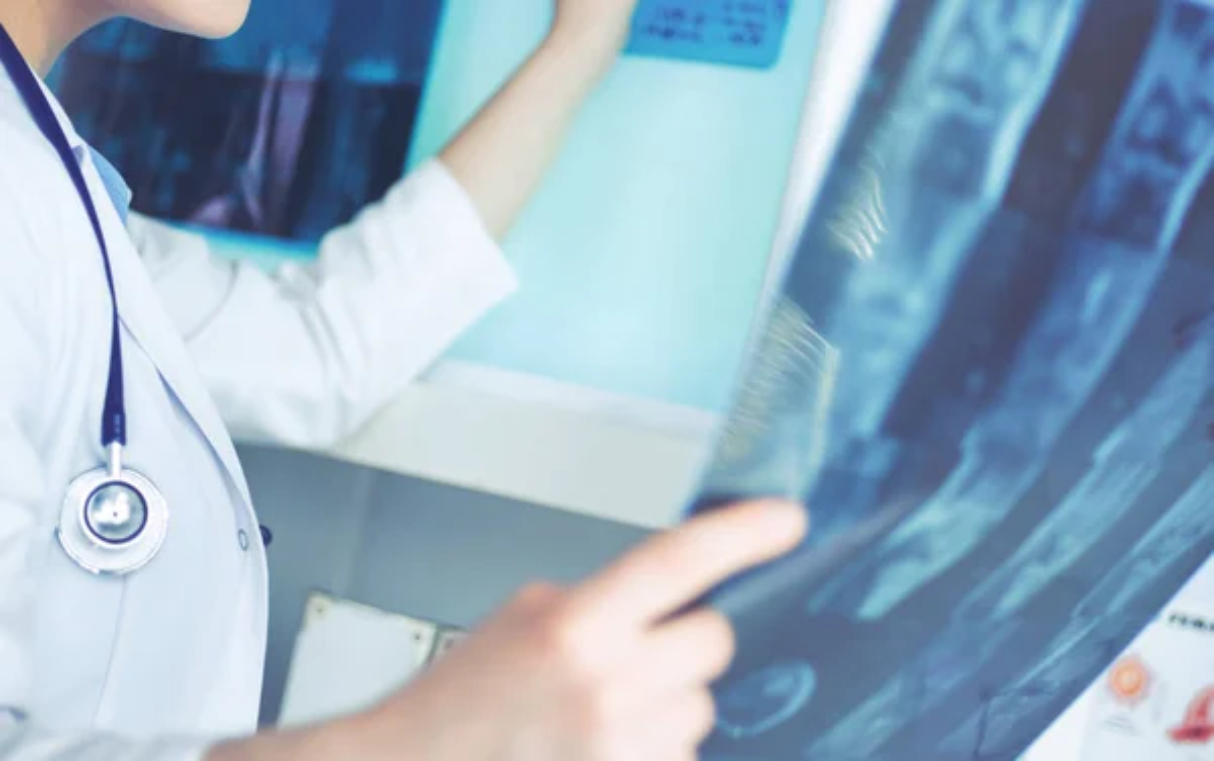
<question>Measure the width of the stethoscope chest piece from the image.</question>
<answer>Approximately 48 mm</answer>
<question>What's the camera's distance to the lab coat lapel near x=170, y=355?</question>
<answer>Approximately 758 mm</answer>
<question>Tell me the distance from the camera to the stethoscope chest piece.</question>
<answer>Approximately 669 mm</answer>
